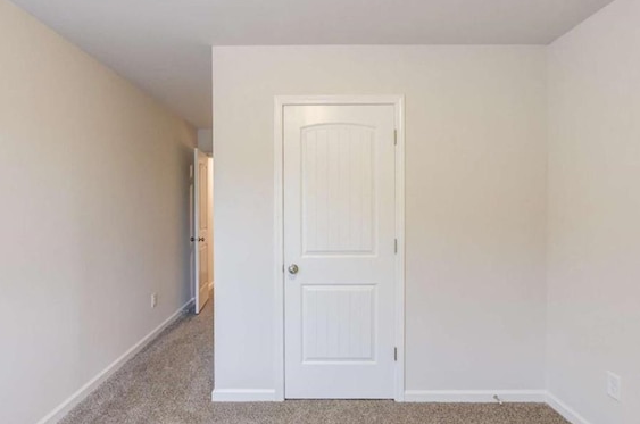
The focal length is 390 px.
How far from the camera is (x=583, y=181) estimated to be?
224cm

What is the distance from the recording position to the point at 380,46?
98.7 inches

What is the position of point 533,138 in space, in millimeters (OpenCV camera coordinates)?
(1354, -470, 2541)

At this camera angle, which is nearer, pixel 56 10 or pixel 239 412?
pixel 56 10

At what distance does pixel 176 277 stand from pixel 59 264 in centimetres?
207

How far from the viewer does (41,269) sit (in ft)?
7.07

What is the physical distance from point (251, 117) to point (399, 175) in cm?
101

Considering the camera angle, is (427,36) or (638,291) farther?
(427,36)

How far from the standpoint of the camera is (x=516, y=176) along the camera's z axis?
254 cm

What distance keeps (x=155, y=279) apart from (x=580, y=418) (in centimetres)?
345

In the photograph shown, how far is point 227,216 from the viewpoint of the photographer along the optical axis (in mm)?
2510

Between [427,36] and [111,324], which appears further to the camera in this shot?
[111,324]

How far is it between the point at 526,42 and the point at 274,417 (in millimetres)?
2769

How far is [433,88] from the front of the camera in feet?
8.34

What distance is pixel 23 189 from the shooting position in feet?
6.60

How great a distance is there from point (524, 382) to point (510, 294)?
0.57m

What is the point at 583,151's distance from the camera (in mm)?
2246

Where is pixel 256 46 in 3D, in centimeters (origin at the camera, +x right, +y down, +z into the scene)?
(-41, -105, 248)

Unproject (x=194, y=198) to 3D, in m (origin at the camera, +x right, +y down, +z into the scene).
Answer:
(-1.45, -0.16, 4.50)

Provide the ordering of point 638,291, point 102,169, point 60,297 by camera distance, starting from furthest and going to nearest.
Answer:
point 102,169 → point 60,297 → point 638,291

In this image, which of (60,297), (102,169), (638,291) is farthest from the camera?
(102,169)

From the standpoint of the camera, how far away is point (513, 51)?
254cm

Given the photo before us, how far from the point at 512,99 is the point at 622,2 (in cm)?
70
